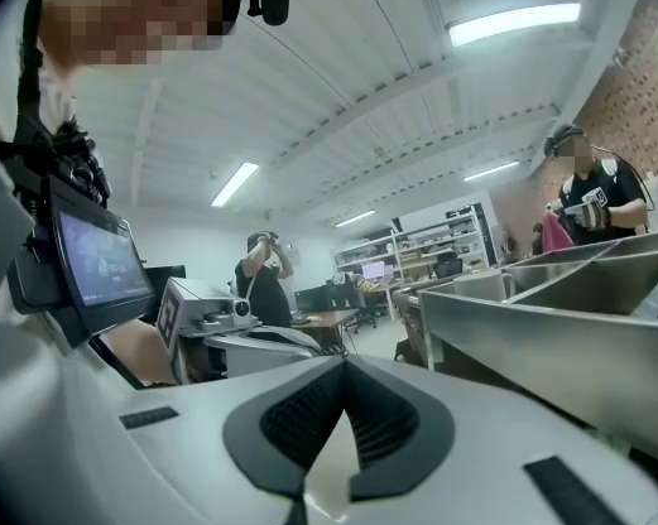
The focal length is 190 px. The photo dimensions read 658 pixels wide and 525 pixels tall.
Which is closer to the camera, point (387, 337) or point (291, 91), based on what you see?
point (291, 91)

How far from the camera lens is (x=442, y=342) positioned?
1.016ft

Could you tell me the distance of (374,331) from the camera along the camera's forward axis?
319.2 centimetres

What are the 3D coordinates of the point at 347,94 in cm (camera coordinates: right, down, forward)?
(14.6, -164.5, 147.8)

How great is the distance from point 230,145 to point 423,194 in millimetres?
3521

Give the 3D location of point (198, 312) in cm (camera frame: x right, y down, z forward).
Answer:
(-13.0, 5.0, 17.0)

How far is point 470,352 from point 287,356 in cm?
22.6

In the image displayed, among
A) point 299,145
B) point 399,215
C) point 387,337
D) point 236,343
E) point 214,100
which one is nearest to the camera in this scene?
point 236,343

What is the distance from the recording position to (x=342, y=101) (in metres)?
1.572

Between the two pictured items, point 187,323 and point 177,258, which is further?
point 177,258

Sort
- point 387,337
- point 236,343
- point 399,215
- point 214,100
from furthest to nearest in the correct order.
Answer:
point 399,215, point 387,337, point 214,100, point 236,343

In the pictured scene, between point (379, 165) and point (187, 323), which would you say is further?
point (379, 165)

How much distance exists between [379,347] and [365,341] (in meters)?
0.361

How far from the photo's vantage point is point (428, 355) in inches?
12.81

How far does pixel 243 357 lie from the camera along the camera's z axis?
0.136 meters

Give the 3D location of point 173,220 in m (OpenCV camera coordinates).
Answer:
(-2.477, -0.644, 2.584)

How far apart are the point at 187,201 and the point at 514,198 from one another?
249.82 inches

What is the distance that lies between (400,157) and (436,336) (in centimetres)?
310.2

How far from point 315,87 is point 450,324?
205.8cm

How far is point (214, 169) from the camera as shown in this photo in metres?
2.231

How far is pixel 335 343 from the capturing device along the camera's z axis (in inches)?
100.23

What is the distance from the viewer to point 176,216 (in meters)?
2.621

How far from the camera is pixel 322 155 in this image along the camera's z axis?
2435 mm
